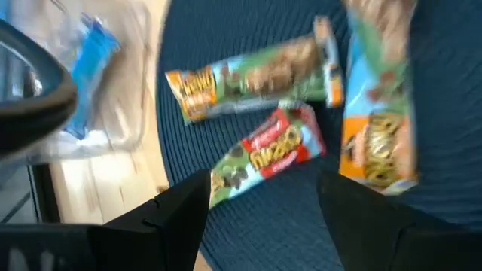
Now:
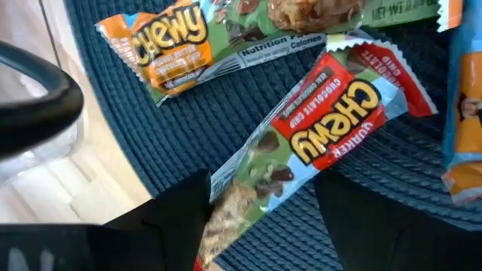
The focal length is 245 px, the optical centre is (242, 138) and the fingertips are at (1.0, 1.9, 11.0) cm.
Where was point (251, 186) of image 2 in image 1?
[222, 177]
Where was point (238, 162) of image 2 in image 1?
[220, 165]
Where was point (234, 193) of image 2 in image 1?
[212, 181]
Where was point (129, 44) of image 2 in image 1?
[178, 86]
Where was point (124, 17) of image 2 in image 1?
[179, 71]
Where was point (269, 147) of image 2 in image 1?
[237, 155]
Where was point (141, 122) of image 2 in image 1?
[176, 134]
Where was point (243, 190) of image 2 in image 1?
[217, 178]
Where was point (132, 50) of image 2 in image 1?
[179, 91]
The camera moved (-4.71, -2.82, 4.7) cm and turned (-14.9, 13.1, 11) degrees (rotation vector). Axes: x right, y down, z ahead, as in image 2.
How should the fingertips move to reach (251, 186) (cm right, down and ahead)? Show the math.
Same point in image 1: (222, 177)
Lens distortion: small
Without the rotation = (222, 177) rotated by (14.9, -13.1, -11) degrees = (166, 122)
Shift in x = 166 − 251 = -85 px
Pixels from centre = 166 − 242 = -76 px
Depth = (focal length × move right − pixels from centre × move ahead) / shift = (245 × (-4.71) − (-76) × 4.7) / (-85) = (-1153.95 − (-357.2)) / (-85) = -796.75 / (-85) = 9.4 cm
Right of the camera = (x − centre x) × depth / focal length = (251 − 242) × 9.4 / 245 = 0.3 cm
Down from the camera = (y − centre y) × depth / focal length = (186 − 138) × 9.4 / 245 = 1.8 cm
From the fingertips = (right, down, depth) − fingertips = (0.3, 1.8, 9.4) − (1.0, 1.9, 11.0) = (-0.7, -0.1, -1.6) cm
Between the fingers? yes
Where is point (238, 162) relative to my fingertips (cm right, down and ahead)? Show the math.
Same point in image 1: (220, 165)
Lens distortion: small
Without the rotation = (220, 165) rotated by (14.9, -13.1, -11) degrees = (161, 110)
Shift in x = 161 − 238 = -77 px
Pixels from centre = 161 − 242 = -81 px
Depth = (focal length × move right − pixels from centre × move ahead) / shift = (245 × (-4.71) − (-81) × 4.7) / (-77) = (-1153.95 − (-380.7)) / (-77) = -773.25 / (-77) = 10.0 cm
Right of the camera = (x − centre x) × depth / focal length = (238 − 242) × 10.0 / 245 = -0.2 cm
Down from the camera = (y − centre y) × depth / focal length = (162 − 138) × 10.0 / 245 = 1.0 cm
From the fingertips = (right, down, depth) − fingertips = (-0.2, 1.0, 10.0) − (1.0, 1.9, 11.0) = (-1.2, -0.9, -1.0) cm
Between the fingers? maybe
